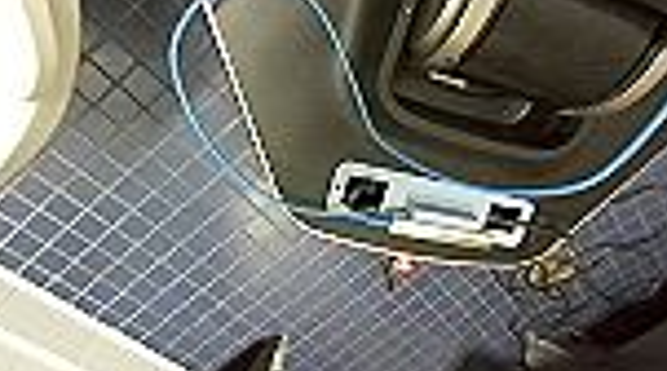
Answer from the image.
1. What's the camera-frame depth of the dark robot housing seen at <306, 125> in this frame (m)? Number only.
0.353
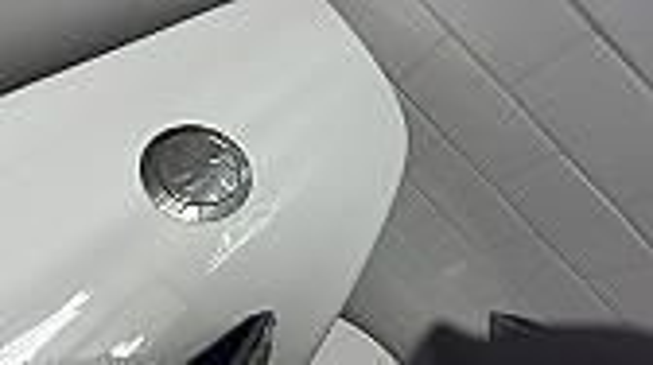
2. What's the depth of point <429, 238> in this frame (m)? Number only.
0.505
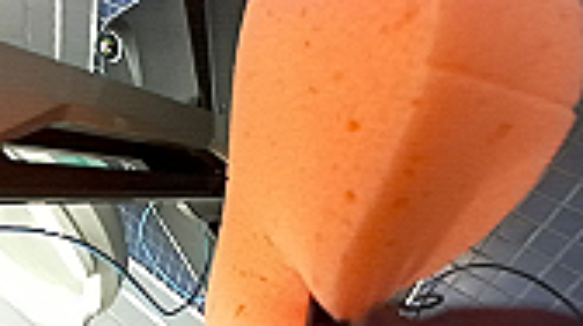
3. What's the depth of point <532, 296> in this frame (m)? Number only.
0.661
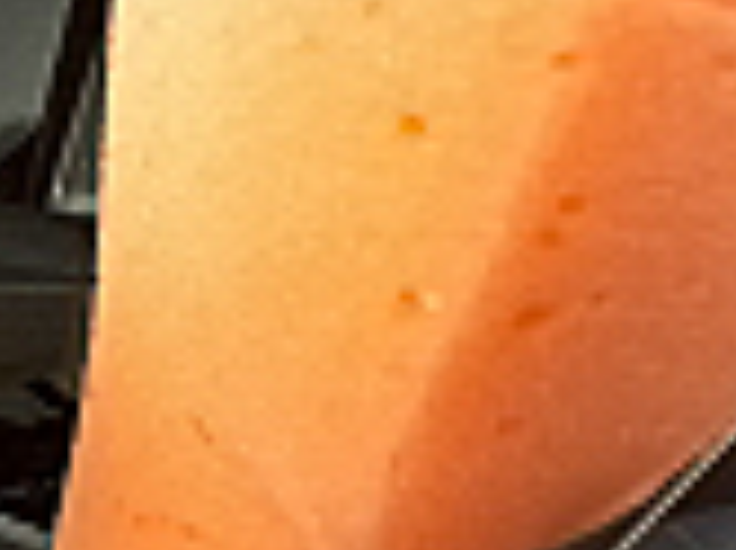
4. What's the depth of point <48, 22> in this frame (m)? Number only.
0.473
